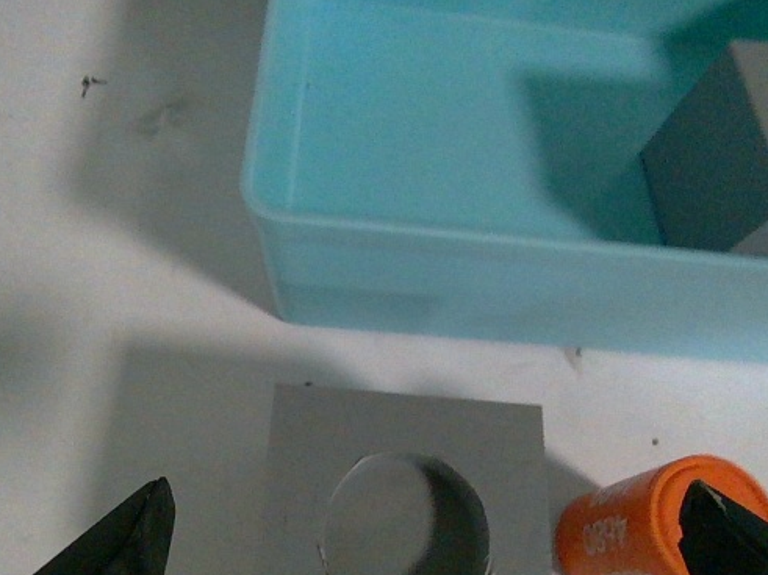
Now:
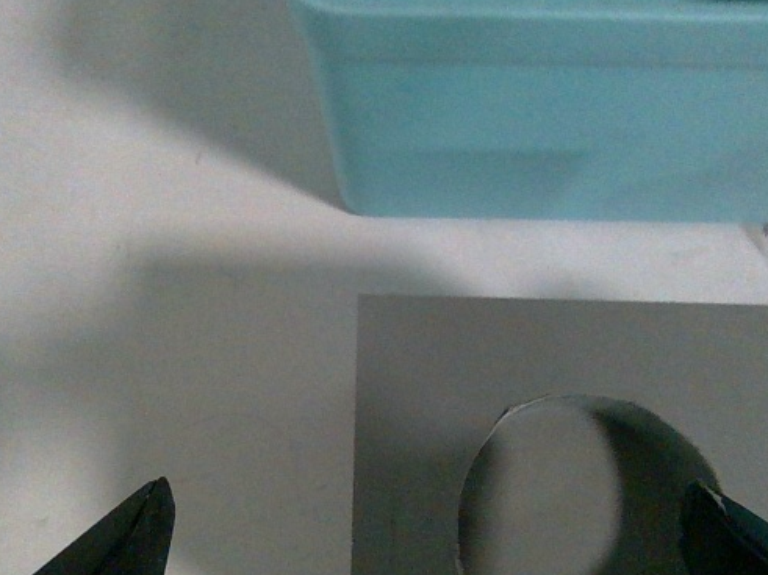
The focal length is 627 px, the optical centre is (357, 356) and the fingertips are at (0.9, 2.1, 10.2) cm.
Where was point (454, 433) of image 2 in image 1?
[327, 472]
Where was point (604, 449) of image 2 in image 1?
[424, 488]
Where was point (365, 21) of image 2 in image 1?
[296, 225]
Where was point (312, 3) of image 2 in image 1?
[260, 214]
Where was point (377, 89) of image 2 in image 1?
[304, 256]
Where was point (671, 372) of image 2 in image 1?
[464, 442]
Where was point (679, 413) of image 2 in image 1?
[466, 467]
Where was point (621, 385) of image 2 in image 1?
[433, 448]
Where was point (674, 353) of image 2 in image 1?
[466, 431]
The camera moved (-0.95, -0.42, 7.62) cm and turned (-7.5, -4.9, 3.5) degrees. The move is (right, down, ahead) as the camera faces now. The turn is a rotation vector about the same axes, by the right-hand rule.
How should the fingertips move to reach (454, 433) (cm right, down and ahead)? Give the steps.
Same point in image 1: (327, 472)
Lens distortion: small
Without the rotation = (327, 472) rotated by (7.5, 4.9, -3.5) degrees = (385, 389)
Parallax in x = 385 - 454 = -69 px
Pixels from centre = 385 - 357 = 28 px
Depth = (focal length * move right - pixels from centre * move ahead) / parallax = (627 * (-0.95) - 28 * 7.62) / (-69) = (-595.65 - 213.36) / (-69) = -809.01 / (-69) = 11.7 cm
Right of the camera = (x - centre x) * depth / focal length = (454 - 357) * 11.7 / 627 = 1.8 cm
Down from the camera = (y - centre y) * depth / focal length = (433 - 356) * 11.7 / 627 = 1.4 cm
From the fingertips = (right, down, depth) - fingertips = (1.8, 1.4, 11.7) - (0.9, 2.1, 10.2) = (0.9, -0.7, 1.5) cm
Between the fingers? no
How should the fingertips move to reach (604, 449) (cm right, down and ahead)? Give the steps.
Same point in image 1: (424, 488)
Lens distortion: small
Without the rotation = (424, 488) rotated by (7.5, 4.9, -3.5) degrees = (483, 399)
Parallax in x = 483 - 604 = -121 px
Pixels from centre = 483 - 357 = 126 px
Depth = (focal length * move right - pixels from centre * move ahead) / parallax = (627 * (-0.95) - 126 * 7.62) / (-121) = (-595.65 - 960.12) / (-121) = -1555.77 / (-121) = 12.9 cm
Right of the camera = (x - centre x) * depth / focal length = (604 - 357) * 12.9 / 627 = 5.1 cm
Down from the camera = (y - centre y) * depth / focal length = (449 - 356) * 12.9 / 627 = 1.9 cm
From the fingertips = (right, down, depth) - fingertips = (5.1, 1.9, 12.9) - (0.9, 2.1, 10.2) = (4.2, -0.2, 2.7) cm
Between the fingers? no
